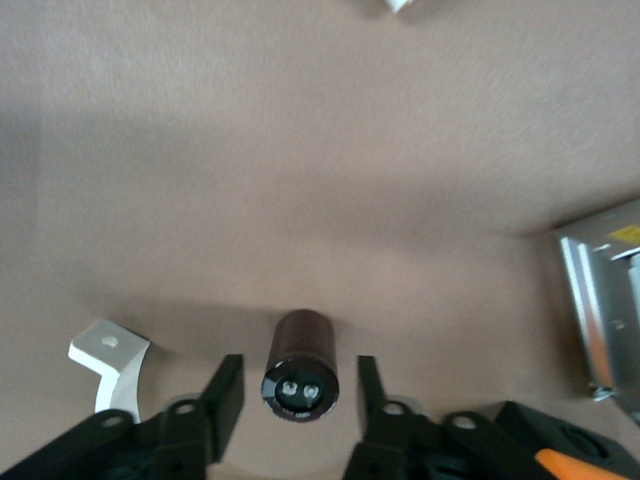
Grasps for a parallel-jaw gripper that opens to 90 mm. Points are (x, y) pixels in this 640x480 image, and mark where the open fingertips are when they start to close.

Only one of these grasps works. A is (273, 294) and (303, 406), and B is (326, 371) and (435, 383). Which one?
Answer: A

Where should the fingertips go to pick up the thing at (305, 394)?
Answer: [[246, 344], [359, 353]]

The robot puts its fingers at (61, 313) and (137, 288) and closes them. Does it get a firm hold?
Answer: No

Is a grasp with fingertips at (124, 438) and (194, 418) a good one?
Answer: No

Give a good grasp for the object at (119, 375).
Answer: [[91, 373], [167, 347]]

